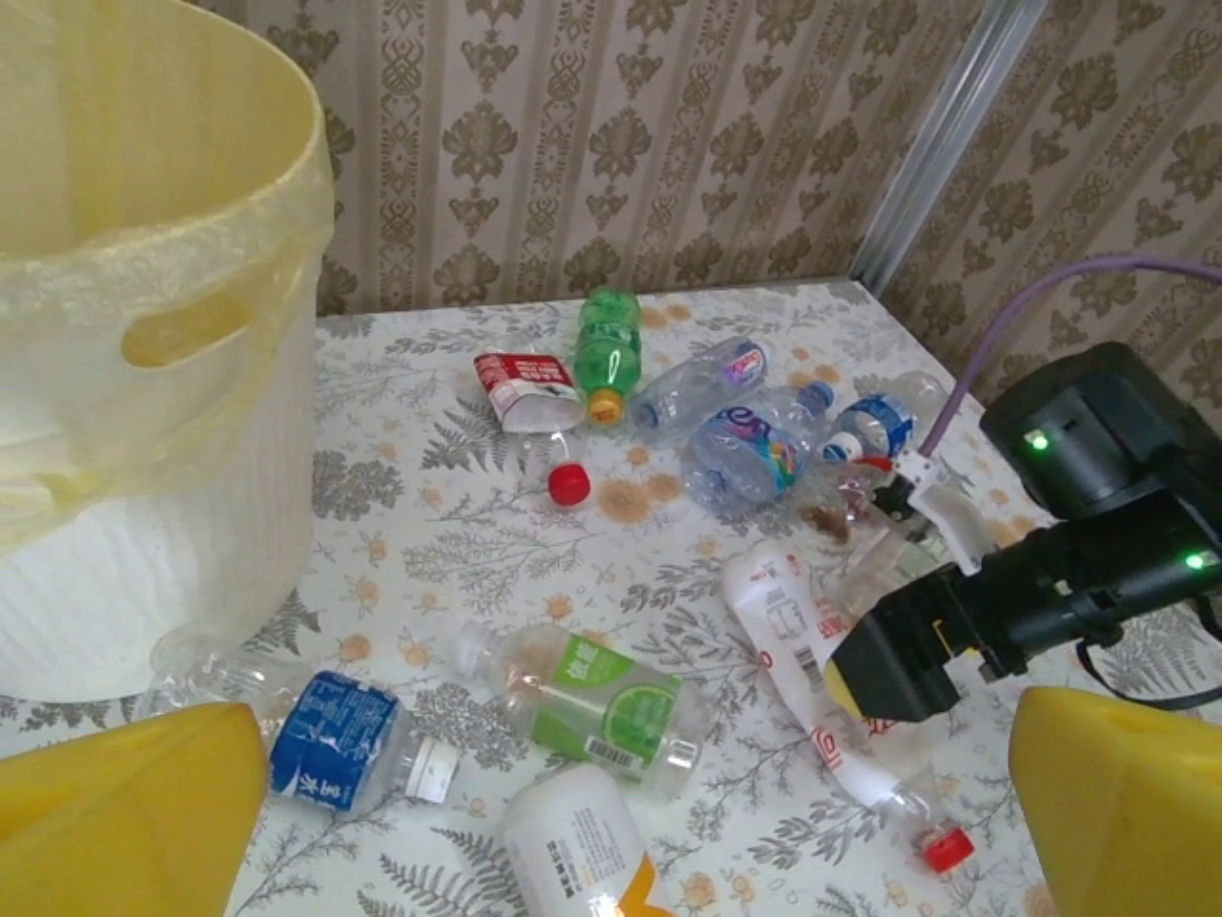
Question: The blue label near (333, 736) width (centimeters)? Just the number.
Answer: 4.9

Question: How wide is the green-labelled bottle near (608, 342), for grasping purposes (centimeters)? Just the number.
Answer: 5.7

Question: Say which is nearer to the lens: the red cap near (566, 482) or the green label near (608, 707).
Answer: green label

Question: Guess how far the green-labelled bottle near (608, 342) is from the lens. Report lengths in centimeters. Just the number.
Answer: 66.4

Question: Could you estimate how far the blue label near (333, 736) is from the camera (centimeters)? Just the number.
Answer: 37.6

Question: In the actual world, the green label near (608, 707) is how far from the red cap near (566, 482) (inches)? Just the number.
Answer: 7.5

